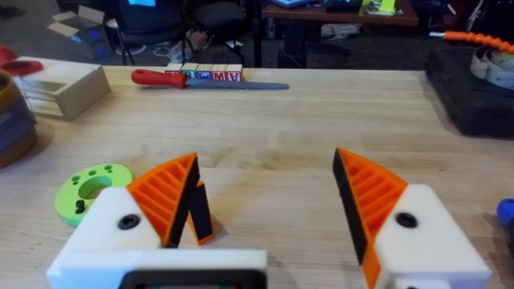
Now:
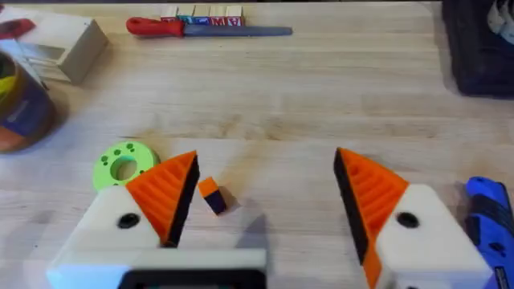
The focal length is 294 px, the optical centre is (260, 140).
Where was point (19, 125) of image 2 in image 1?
out of view
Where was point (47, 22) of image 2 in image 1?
[56, 67]
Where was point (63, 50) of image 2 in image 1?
[64, 84]
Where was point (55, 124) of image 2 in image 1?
[31, 152]
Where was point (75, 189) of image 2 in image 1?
[31, 213]
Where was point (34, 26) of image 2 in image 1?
[42, 68]
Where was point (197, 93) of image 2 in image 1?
[191, 129]
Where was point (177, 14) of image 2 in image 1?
[181, 68]
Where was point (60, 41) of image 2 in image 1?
[63, 79]
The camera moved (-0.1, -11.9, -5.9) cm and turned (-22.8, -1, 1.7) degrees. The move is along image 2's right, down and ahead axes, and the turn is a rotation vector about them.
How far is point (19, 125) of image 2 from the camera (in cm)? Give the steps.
Match in image 1: out of view, so can't triangulate
Depth ≈ 41.7 cm
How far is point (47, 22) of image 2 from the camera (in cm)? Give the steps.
Match in image 1: (56, 67)
Lens distortion: small
Corrected for the turn = (56, 67) rotated by (22.8, 1, -1.7) degrees = (19, -69)
Disparity in y = -69 - 22 = -91 px
Pixels from centre = -69 - 140 = -209 px
Depth = (focal length * move down - pixels from centre * move ahead) / disparity = (294 * (-11.9) - (-209) * (-5.9)) / (-91) = (-3498.6 - 1233.1) / (-91) = -4731.7 / (-91) = 52.0 cm
